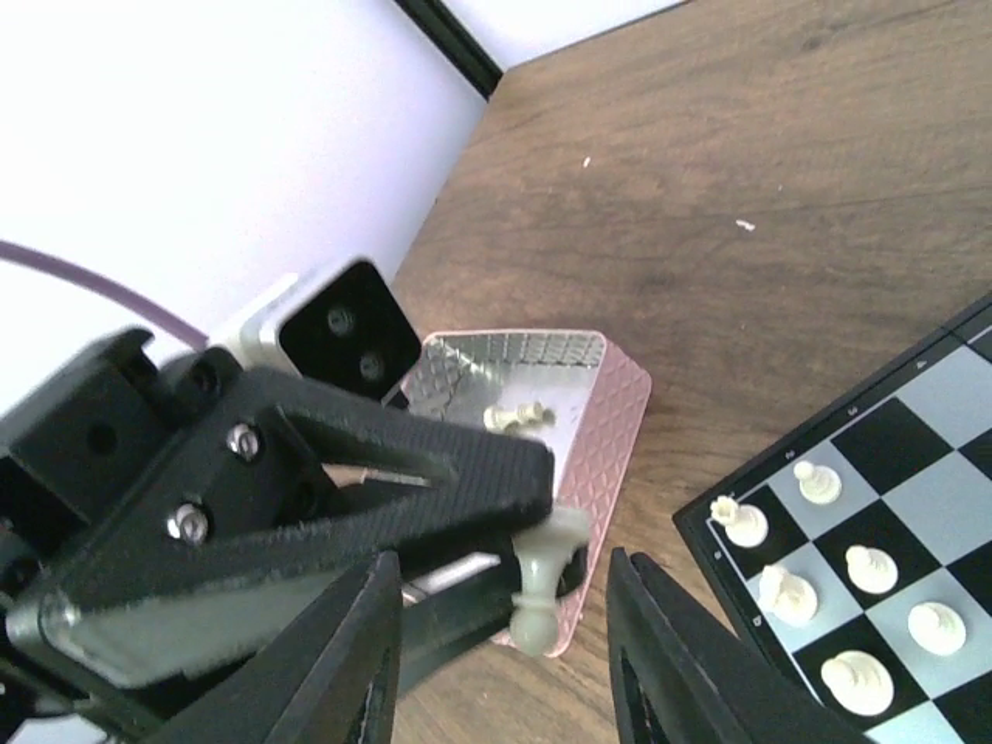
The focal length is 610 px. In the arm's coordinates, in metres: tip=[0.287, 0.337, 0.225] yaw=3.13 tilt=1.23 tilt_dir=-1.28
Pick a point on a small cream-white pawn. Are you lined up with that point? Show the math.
Small cream-white pawn: pixel (873, 572)
Where the gripper would land, going straight down: (546, 608)
Error right in the picture: about 0.025 m
Error up in the picture: about 0.048 m
Picture right, in the arm's axes = (cos(yaw), sin(yaw)) = (cos(3.13), sin(3.13)) = (-1.000, 0.012)
Picture up, in the arm's axes = (-sin(yaw), cos(yaw)) = (-0.012, -1.000)
Move = error right * picture right + error up * picture up = 0.025 * (-1.000, 0.012) + 0.048 * (-0.012, -1.000) = (-0.026, -0.048) m
Goal = tip + move = (0.287, 0.337) + (-0.026, -0.048) = (0.261, 0.289) m
Length of the move = sqrt((-0.026)^2 + (-0.048)^2) = 0.055 m
Lined up (within 0.02 m)? 0.055 >= 0.02, so no
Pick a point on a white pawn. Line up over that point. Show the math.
White pawn: pixel (746, 523)
Where the gripper would land, going straight down: (546, 608)
Error right in the picture: about -0.014 m (measured in the arm's xy plane; from this camera angle, the point appears right of the landing spot)
Error up in the picture: about 0.079 m
Picture right, in the arm's axes = (cos(yaw), sin(yaw)) = (cos(3.13), sin(3.13)) = (-1.000, 0.012)
Picture up, in the arm's axes = (-sin(yaw), cos(yaw)) = (-0.012, -1.000)
Move = error right * picture right + error up * picture up = -0.014 * (-1.000, 0.012) + 0.079 * (-0.012, -1.000) = (0.013, -0.079) m
Goal = tip + move = (0.287, 0.337) + (0.013, -0.079) = (0.300, 0.258) m
Length of the move = sqrt(0.013^2 + (-0.079)^2) = 0.080 m
Lined up to begin with (within 0.02 m)? 0.080 >= 0.02, so no
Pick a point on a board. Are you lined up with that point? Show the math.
Board: pixel (907, 437)
Where the gripper would land, going straight down: (546, 608)
Error right in the picture: about 0.054 m
Error up in the picture: about 0.099 m
Picture right, in the arm's axes = (cos(yaw), sin(yaw)) = (cos(3.13), sin(3.13)) = (-1.000, 0.012)
Picture up, in the arm's axes = (-sin(yaw), cos(yaw)) = (-0.012, -1.000)
Move = error right * picture right + error up * picture up = 0.054 * (-1.000, 0.012) + 0.099 * (-0.012, -1.000) = (-0.055, -0.098) m
Goal = tip + move = (0.287, 0.337) + (-0.055, -0.098) = (0.232, 0.239) m
Length of the move = sqrt((-0.055)^2 + (-0.098)^2) = 0.112 m
Lined up (within 0.02 m)? 0.112 >= 0.02, so no
